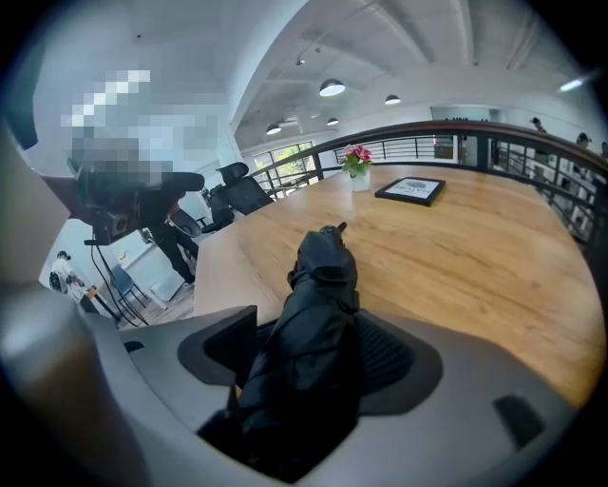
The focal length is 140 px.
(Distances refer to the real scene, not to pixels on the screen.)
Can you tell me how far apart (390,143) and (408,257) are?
6.784 metres

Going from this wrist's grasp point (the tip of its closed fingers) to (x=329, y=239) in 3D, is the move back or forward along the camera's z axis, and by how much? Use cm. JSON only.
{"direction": "forward", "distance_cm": 2.2}

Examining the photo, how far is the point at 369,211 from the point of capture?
1.044 ft

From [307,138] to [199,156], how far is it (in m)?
4.165

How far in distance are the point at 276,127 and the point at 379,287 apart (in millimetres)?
5671

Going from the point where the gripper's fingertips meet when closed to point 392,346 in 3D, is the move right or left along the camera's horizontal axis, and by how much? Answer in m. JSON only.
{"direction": "right", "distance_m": 0.044}

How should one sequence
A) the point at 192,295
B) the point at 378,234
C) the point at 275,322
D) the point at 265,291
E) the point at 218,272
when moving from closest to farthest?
the point at 275,322
the point at 265,291
the point at 378,234
the point at 218,272
the point at 192,295

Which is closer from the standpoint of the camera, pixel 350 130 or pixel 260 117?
pixel 260 117

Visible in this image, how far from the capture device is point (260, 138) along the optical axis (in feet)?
14.122

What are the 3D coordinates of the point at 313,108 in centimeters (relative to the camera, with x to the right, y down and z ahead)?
(24.0, -480.4, 418.6)

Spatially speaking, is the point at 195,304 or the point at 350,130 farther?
the point at 350,130

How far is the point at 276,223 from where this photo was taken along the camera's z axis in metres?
0.420

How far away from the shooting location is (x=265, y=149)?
4.557 m

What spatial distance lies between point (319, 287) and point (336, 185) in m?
0.561

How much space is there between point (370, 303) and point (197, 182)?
0.869ft

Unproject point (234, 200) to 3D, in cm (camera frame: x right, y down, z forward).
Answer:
(-61.3, -33.7, 112.1)

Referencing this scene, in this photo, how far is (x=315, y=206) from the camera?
0.436m

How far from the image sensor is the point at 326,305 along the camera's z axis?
0.094 metres

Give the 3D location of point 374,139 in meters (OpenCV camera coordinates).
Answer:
(0.437, -0.643, 0.758)

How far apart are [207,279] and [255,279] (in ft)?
0.440

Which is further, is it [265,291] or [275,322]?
[265,291]

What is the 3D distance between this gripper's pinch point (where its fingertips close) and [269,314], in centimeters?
8.5

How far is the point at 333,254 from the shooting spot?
0.126 m

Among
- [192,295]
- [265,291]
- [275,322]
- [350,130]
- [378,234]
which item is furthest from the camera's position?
[350,130]

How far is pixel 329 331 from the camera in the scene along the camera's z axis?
0.085 m

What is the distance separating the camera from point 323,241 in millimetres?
129

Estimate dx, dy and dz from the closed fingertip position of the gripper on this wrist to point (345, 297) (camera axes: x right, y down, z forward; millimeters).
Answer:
(36, -10, -6)
